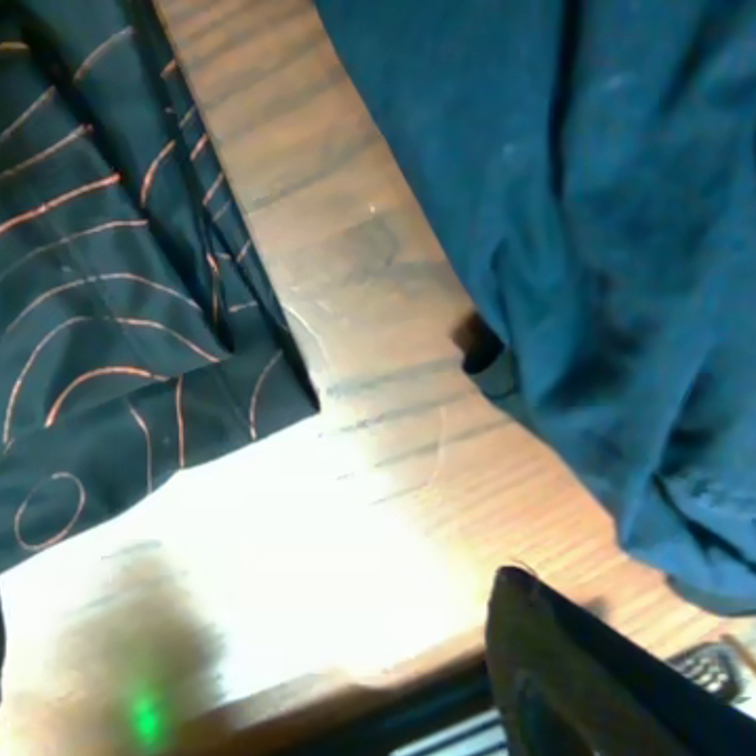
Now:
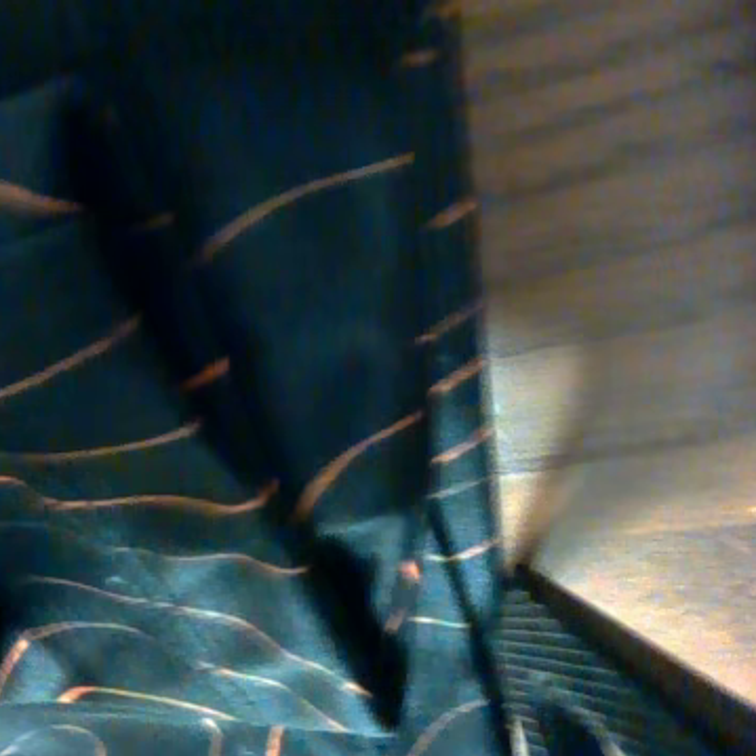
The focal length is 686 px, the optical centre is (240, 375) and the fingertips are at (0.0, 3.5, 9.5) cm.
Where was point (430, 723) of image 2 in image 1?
[258, 376]
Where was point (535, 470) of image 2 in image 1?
[256, 209]
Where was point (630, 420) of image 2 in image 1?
[289, 168]
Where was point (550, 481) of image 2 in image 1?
[265, 215]
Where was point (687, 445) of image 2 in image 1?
[322, 177]
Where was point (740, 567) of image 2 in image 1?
[382, 247]
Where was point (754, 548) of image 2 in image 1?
[383, 232]
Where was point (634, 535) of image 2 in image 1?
[323, 239]
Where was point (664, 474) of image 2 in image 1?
[320, 196]
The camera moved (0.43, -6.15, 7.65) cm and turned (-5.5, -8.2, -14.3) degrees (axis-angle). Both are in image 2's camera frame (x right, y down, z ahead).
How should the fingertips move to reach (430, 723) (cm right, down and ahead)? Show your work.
Match in image 1: (258, 376)
Lens distortion: small
Without the rotation = (258, 376) rotated by (5.5, 8.2, 14.3) degrees = (364, 327)
Disparity in y = 327 - 723 = -396 px
Pixels from centre = 327 - 375 = -48 px
Depth = (focal length · move down - pixels from centre · move ahead) / disparity = (686 · (-6.15) - (-48) · 7.65) / (-396) = (-4218.9 - (-367.2)) / (-396) = -3851.7 / (-396) = 9.7 cm
Right of the camera = (x - centre x) · depth / focal length = (430 - 240) · 9.7 / 686 = 2.7 cm
Down from the camera = (y - centre y) · depth / focal length = (723 - 375) · 9.7 / 686 = 4.9 cm
Offset = (right, down, depth) - fingertips = (2.7, 4.9, 9.7) - (0.0, 3.5, 9.5) = (2.7, 1.4, 0.2) cm
Between the fingers? maybe
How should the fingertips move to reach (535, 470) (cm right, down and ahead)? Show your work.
Match in image 1: (256, 209)
Lens distortion: small
Without the rotation = (256, 209) rotated by (5.5, 8.2, 14.3) degrees = (407, 156)
Disparity in y = 156 - 470 = -314 px
Pixels from centre = 156 - 375 = -219 px
Depth = (focal length · move down - pixels from centre · move ahead) / disparity = (686 · (-6.15) - (-219) · 7.65) / (-314) = (-4218.9 - (-1675.35)) / (-314) = -2543.55 / (-314) = 8.1 cm
Right of the camera = (x - centre x) · depth / focal length = (535 - 240) · 8.1 / 686 = 3.5 cm
Down from the camera = (y - centre y) · depth / focal length = (470 - 375) · 8.1 / 686 = 1.1 cm
Offset = (right, down, depth) - fingertips = (3.5, 1.1, 8.1) - (0.0, 3.5, 9.5) = (3.5, -2.4, -1.4) cm
Between the fingers? no
